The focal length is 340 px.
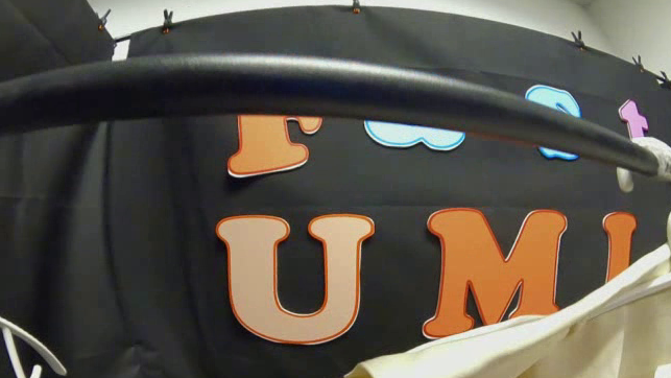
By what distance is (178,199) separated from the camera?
2.352 ft

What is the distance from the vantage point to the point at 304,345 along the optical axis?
0.633m

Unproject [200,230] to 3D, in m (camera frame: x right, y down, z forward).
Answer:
(-0.298, 0.098, 0.692)

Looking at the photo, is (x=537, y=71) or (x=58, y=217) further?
(x=537, y=71)

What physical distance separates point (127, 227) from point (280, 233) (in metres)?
0.353

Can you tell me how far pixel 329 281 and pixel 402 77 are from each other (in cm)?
62.5

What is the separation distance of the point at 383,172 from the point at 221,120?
0.403 metres

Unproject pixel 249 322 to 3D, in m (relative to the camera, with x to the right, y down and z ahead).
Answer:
(-0.181, 0.317, 0.636)

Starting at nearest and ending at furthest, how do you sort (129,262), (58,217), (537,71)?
(58,217)
(129,262)
(537,71)

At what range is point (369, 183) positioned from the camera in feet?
2.320

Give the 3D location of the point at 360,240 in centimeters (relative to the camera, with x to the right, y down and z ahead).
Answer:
(5.2, 11.9, 67.2)

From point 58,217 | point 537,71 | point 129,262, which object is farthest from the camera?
point 537,71

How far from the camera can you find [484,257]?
657 millimetres

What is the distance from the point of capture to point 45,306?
1.280 feet

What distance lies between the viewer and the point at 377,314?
64.3cm

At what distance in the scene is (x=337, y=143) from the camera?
0.731 metres

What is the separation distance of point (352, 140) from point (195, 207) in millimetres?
389

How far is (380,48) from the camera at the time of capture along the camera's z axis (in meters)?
0.861

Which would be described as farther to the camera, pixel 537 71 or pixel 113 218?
pixel 537 71

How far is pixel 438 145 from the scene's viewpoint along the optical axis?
73.0 cm

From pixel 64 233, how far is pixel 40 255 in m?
0.088

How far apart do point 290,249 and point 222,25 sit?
2.752 feet

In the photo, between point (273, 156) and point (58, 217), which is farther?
point (273, 156)
